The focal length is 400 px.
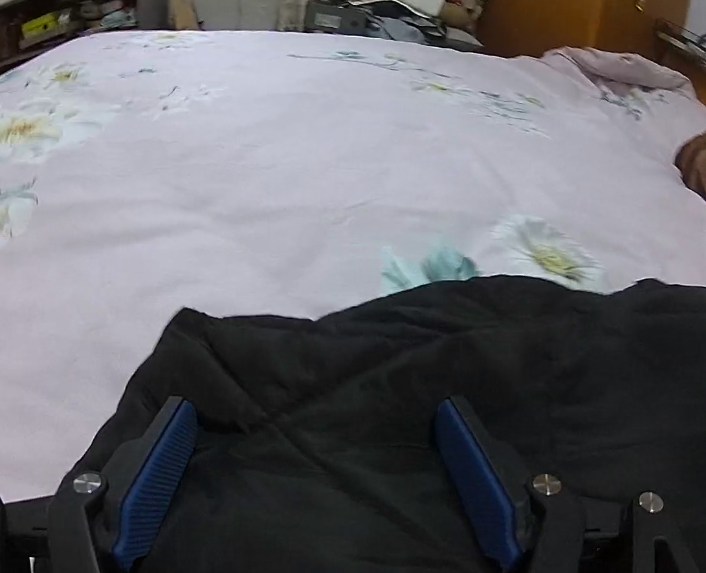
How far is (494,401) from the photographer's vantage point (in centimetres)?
12.8

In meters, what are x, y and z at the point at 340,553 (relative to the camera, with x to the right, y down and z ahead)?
(-0.001, 0.066, 0.082)

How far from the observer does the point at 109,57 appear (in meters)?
0.520

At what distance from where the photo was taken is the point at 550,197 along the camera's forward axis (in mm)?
376

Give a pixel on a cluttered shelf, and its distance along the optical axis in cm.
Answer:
(72, 9), 96.1 cm

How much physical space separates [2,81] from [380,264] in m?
0.642

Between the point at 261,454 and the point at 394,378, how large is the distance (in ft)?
0.160

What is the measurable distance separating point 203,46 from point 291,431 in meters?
0.781

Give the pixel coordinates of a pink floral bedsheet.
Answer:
[253, 164]

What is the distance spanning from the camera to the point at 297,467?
108mm

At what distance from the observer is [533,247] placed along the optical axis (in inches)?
12.09

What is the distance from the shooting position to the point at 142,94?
1.299 feet

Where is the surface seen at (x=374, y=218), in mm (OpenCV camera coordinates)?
(16, -50, 290)

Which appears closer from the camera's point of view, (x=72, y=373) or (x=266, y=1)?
(x=72, y=373)

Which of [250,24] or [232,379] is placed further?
[250,24]

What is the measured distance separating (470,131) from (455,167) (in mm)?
123

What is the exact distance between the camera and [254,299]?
0.217 meters

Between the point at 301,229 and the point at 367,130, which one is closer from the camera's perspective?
the point at 301,229

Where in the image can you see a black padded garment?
(512, 371)

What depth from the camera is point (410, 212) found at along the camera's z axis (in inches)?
11.97
